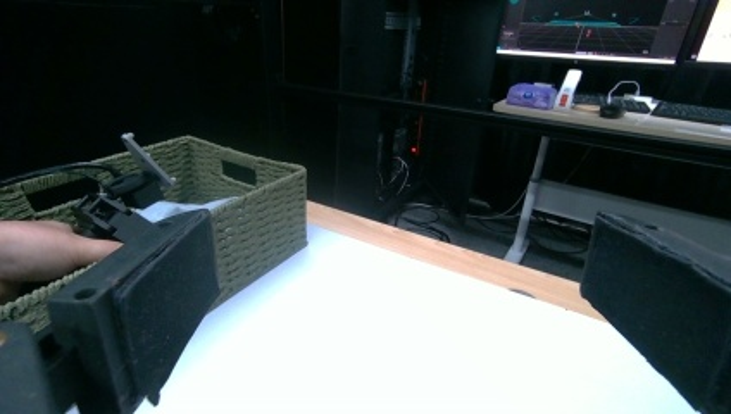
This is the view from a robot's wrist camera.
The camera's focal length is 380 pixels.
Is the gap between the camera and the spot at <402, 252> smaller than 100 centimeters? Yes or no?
yes
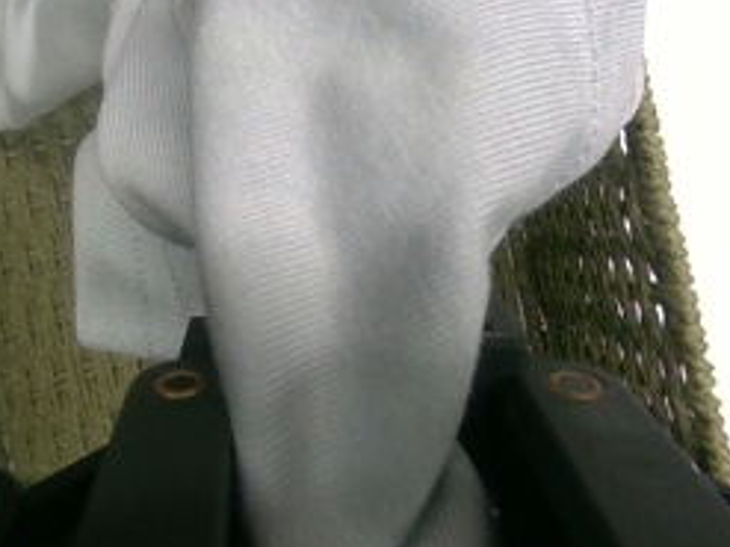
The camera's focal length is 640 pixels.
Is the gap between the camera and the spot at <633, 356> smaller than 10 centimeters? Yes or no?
no
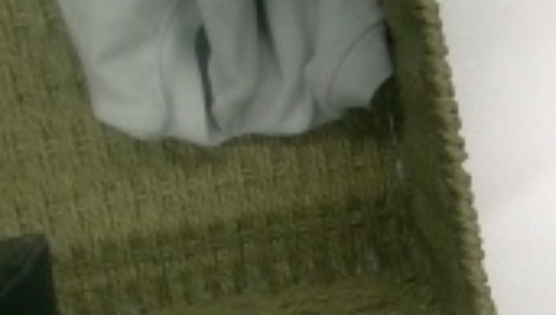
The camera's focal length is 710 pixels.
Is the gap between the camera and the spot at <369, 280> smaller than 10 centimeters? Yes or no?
no
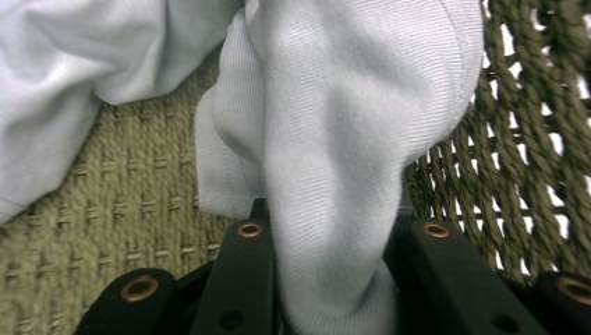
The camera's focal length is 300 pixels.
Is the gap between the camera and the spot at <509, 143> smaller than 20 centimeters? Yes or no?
yes
